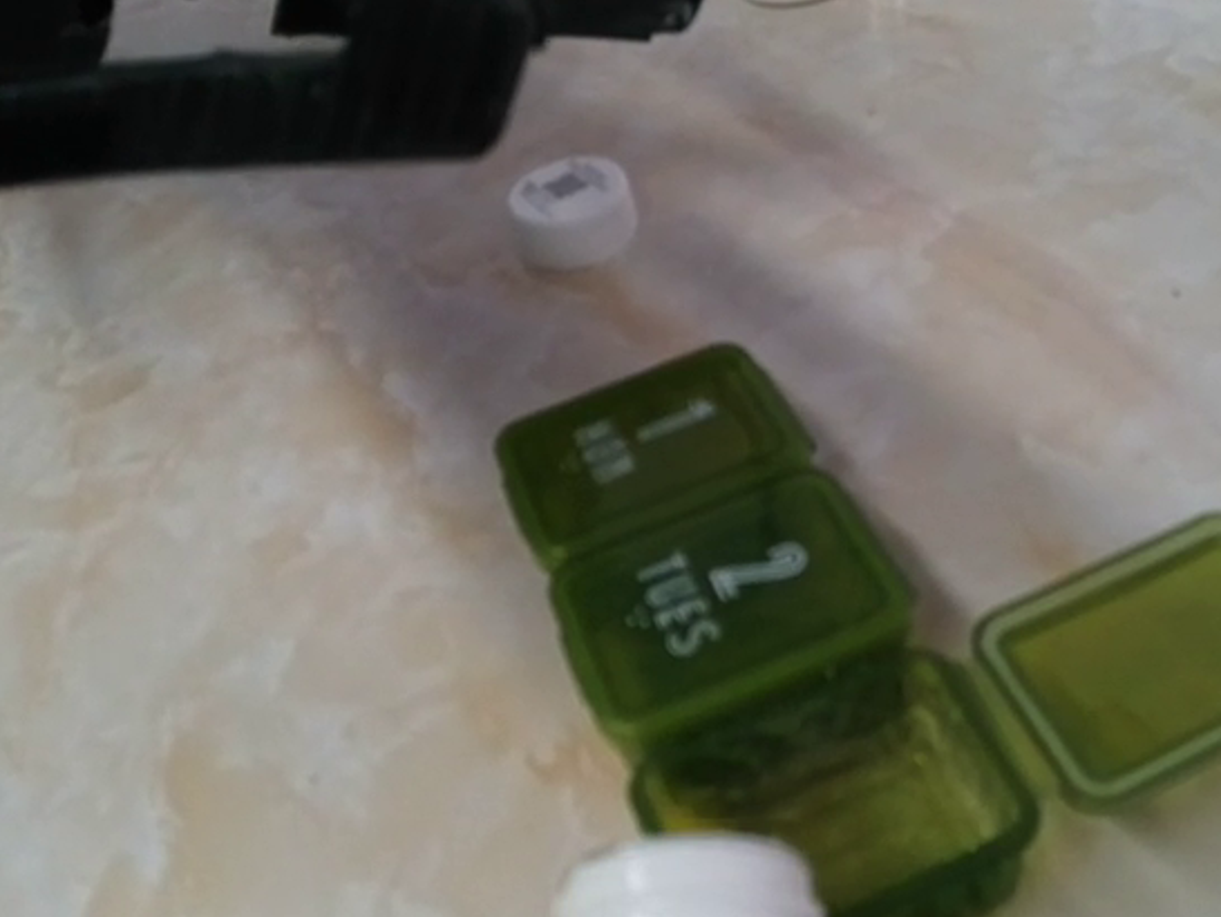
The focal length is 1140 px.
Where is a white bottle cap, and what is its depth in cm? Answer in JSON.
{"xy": [575, 215], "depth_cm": 22.4}
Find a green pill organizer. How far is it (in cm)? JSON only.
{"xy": [734, 607], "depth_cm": 13.5}
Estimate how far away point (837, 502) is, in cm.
14.3
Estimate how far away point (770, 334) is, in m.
0.206
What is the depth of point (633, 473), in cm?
15.3
